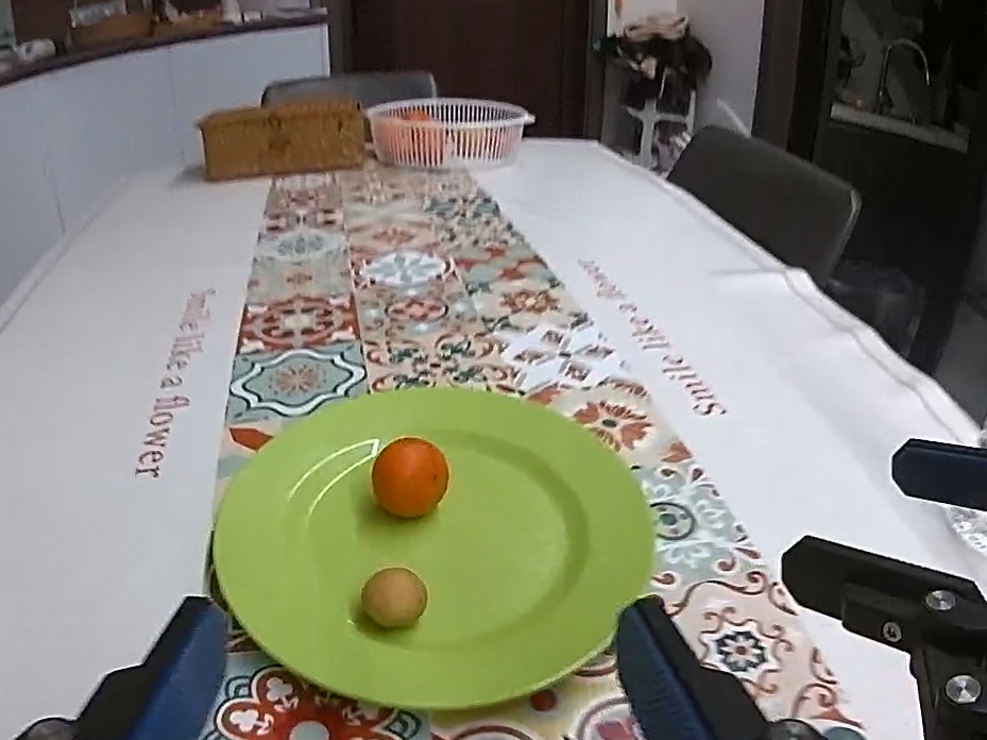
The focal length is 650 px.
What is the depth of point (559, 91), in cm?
221.8
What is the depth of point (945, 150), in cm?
170.2
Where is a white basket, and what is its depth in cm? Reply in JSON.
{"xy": [419, 133], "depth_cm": 90.7}
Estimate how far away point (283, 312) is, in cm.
55.0
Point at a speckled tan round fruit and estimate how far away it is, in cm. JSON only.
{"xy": [395, 594], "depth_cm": 27.5}
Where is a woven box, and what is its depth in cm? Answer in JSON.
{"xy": [289, 138], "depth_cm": 90.9}
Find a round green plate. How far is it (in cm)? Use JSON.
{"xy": [531, 556], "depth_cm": 32.0}
